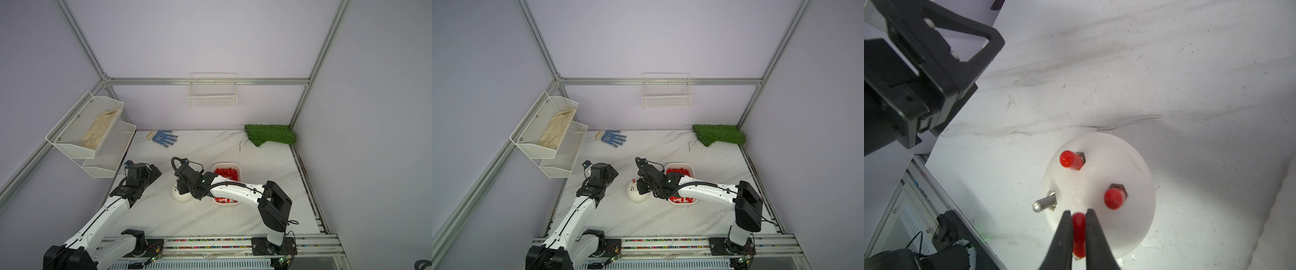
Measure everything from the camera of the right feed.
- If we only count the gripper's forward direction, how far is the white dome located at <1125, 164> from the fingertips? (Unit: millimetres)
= 42
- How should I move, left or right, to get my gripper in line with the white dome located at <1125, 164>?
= right
